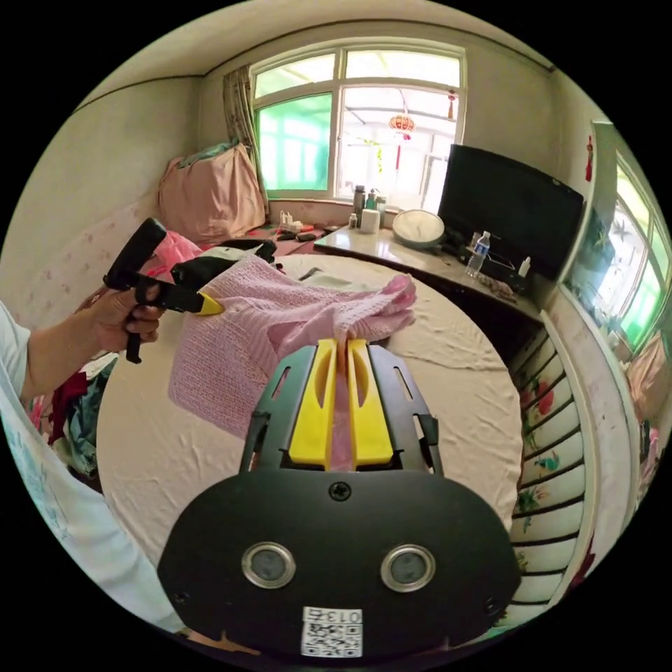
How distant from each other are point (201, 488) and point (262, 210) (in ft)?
6.53

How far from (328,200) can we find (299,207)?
0.885 feet

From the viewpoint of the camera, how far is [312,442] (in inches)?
2.49

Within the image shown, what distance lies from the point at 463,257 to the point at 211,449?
1.35m

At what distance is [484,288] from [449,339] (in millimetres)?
484

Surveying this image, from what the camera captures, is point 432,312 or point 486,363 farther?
point 432,312

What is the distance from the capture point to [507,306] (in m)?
0.71

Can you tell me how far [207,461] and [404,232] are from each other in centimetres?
131.3

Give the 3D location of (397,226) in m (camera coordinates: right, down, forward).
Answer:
(0.367, -0.695, 1.050)

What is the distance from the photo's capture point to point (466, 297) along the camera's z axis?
30.80 inches

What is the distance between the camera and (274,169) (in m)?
1.38

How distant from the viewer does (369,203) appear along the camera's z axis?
1.14 meters

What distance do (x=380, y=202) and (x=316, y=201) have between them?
0.57 metres

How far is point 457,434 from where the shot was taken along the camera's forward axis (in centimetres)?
35.6

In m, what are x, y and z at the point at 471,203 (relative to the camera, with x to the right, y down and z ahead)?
(0.797, -0.812, 0.828)

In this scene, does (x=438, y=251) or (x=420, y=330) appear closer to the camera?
(x=420, y=330)

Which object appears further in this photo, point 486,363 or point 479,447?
point 486,363

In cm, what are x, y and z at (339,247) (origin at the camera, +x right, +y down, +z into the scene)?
(1.3, -46.8, 92.5)

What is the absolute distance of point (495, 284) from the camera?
0.77 meters

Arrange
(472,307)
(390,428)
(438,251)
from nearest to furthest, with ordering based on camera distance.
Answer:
(390,428)
(472,307)
(438,251)

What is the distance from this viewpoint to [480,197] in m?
0.77

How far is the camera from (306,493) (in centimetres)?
4.4

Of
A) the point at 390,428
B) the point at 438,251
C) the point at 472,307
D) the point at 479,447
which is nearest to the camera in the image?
the point at 390,428
